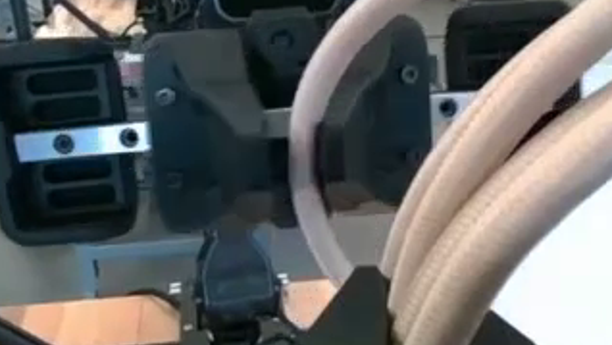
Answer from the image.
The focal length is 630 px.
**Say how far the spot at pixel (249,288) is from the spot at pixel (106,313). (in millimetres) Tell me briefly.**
My estimate is 256 millimetres.

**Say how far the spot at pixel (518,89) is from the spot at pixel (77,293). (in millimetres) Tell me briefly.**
My estimate is 2253 millimetres.

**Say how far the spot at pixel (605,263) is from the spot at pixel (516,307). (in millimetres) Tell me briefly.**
My estimate is 76 millimetres.

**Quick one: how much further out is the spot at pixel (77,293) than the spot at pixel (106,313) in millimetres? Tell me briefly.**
1345 millimetres, approximately.

